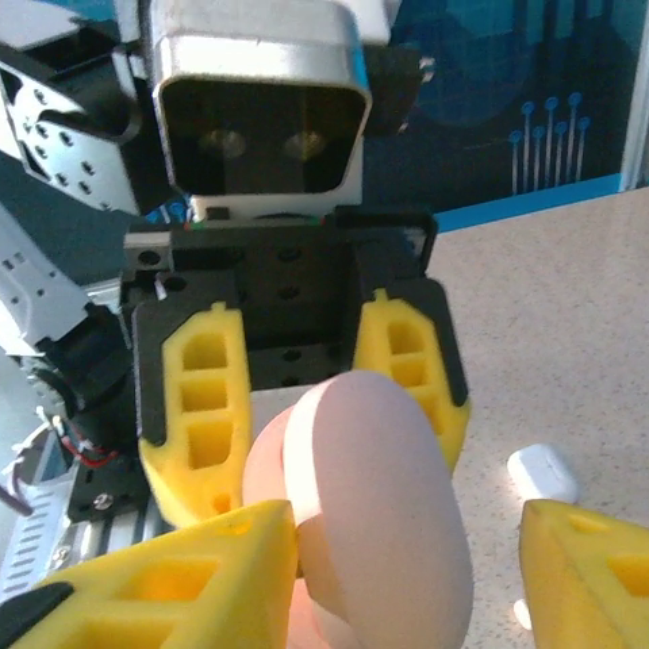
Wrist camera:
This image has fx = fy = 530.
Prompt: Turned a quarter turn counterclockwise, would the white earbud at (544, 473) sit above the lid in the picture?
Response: Yes.

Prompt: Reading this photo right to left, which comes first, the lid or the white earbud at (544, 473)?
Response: The white earbud.

